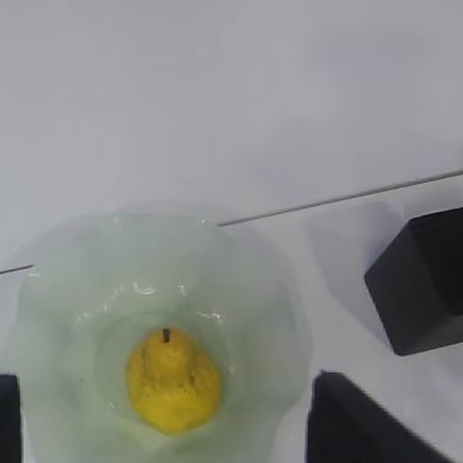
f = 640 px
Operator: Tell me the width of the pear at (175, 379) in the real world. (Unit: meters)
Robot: 0.07
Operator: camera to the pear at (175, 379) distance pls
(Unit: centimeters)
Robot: 44
